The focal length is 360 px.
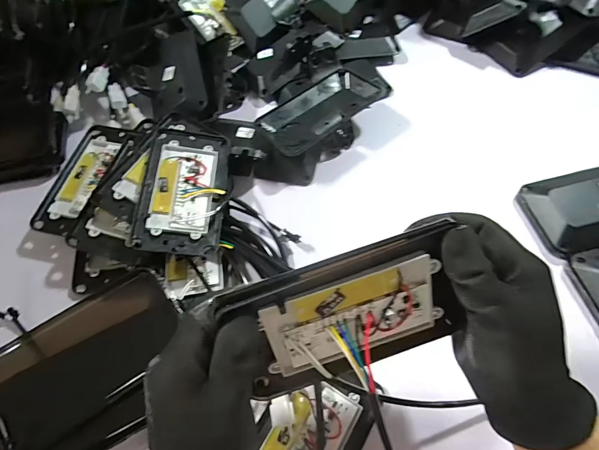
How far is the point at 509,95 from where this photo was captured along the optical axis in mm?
509

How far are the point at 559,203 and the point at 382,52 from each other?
0.316 m

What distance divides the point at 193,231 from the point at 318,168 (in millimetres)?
177

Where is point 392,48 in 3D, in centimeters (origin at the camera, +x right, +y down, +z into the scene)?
(13.8, -26.2, 53.8)

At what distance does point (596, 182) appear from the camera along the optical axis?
404 mm

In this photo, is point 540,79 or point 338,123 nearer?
point 338,123

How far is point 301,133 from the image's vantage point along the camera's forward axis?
460 mm

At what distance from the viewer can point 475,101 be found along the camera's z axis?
1.670 ft

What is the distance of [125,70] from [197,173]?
8.36 inches

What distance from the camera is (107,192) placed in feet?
1.298

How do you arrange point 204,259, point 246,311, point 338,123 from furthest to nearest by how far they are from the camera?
point 338,123 > point 204,259 > point 246,311

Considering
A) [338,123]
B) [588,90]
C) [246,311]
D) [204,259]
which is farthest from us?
[588,90]

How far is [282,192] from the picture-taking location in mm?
448

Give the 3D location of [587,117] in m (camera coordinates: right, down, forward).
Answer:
(0.386, -0.144, 0.485)

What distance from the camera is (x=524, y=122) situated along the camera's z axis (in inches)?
19.26

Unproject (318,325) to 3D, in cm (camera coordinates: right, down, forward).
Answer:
(1.2, 6.3, 22.8)

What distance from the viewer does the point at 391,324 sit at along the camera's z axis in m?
0.235

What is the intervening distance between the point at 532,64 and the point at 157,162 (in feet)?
1.752

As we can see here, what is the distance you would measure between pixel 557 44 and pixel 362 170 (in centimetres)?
34.8

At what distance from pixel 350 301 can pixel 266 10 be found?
1.634ft

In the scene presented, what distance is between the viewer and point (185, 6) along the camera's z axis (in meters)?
0.561

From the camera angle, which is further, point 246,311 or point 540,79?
point 540,79

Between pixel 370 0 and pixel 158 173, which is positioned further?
pixel 370 0
